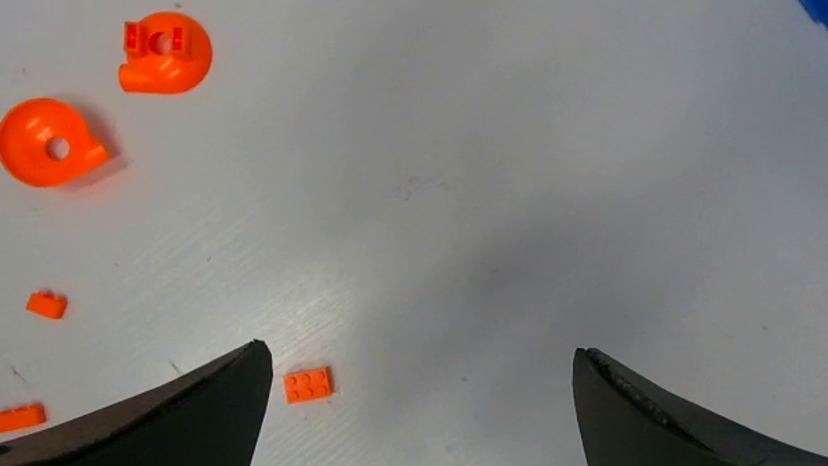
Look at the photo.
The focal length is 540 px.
Query: Which way should the wrist shift in the image, right or left, to go from hovering above the small orange brick at pixel 307,384 to hovering above the orange lego at pixel 168,47?
Result: left
Query: After a horizontal mirror of the image, is the orange lego at pixel 168,47 found to the right or left of the small orange brick at pixel 307,384?
Result: right
